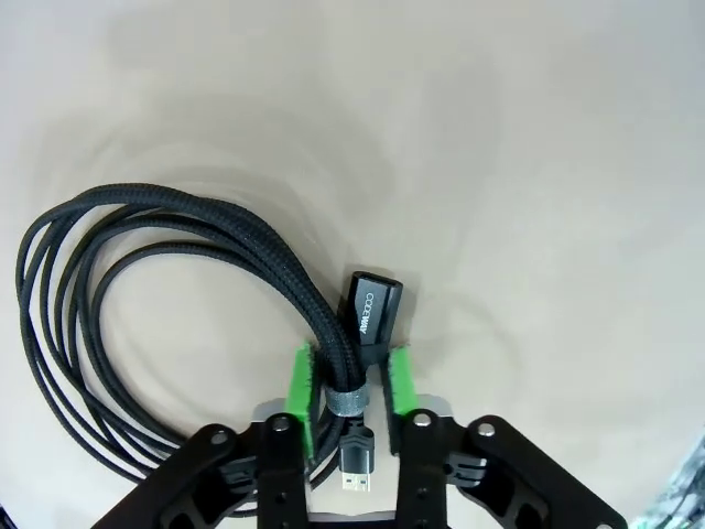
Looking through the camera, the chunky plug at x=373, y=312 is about 13.7 centimeters away.
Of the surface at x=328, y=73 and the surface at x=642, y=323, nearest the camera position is the surface at x=328, y=73.
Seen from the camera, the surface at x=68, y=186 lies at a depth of 13.6 centimeters.
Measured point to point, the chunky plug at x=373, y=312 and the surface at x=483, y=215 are 5.1 centimeters apart.
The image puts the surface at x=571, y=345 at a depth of 14.8 centimeters.
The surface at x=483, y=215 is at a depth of 13.2 centimeters.
